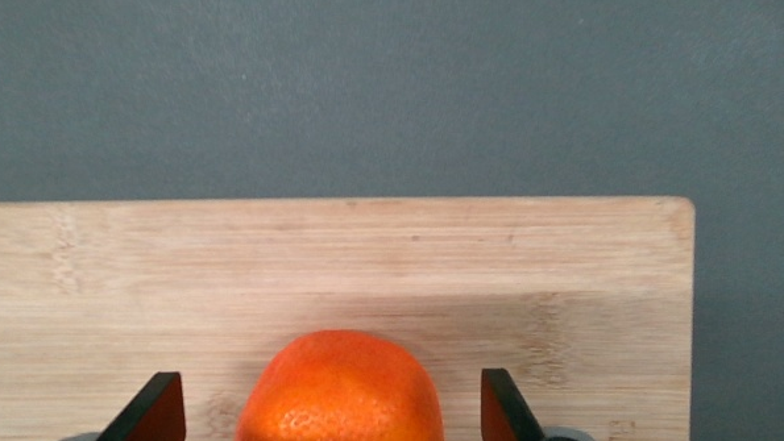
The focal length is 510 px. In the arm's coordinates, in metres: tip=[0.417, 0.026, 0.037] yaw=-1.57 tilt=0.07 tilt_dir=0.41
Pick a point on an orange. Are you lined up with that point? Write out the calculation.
Orange: pixel (340, 435)
Going straight down, the gripper lands at: (334, 403)
Gap right in the image ≈ 0.004 m
Gap up in the image ≈ 0.002 m
Image right, in the arm's axes = (cos(yaw), sin(yaw)) = (cos(-1.57), sin(-1.57)) = (0.001, -1.000)
Image up, in the arm's axes = (-sin(yaw), cos(yaw)) = (1.000, 0.001)
Move = gap right × image right + gap up × image up = 0.004 × (0.001, -1.000) + 0.002 × (1.000, 0.001) = (0.002, -0.004) m
Goal = tip + move = (0.417, 0.026) + (0.002, -0.004) = (0.419, 0.022) m
Length of the move = √(0.002² + (-0.004)²) = 0.004 m
Lined up (within 0.02 m)? 0.004 < 0.02, so yes
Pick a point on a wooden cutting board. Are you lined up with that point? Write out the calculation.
Wooden cutting board: pixel (70, 300)
Going straight down, the gripper lands at: (334, 403)
Gap right in the image ≈ -0.105 m
Gap up in the image ≈ 0.028 m
Image right, in the arm's axes = (cos(yaw), sin(yaw)) = (cos(-1.57), sin(-1.57)) = (0.001, -1.000)
Image up, in the arm's axes = (-sin(yaw), cos(yaw)) = (1.000, 0.001)
Move = gap right × image right + gap up × image up = -0.105 × (0.001, -1.000) + 0.028 × (1.000, 0.001) = (0.028, 0.105) m
Goal = tip + move = (0.417, 0.026) + (0.028, 0.105) = (0.445, 0.131) m
Length of the move = √(0.028² + 0.105²) = 0.109 m
Lined up (within 0.02 m)? 0.109 ≥ 0.02, so no
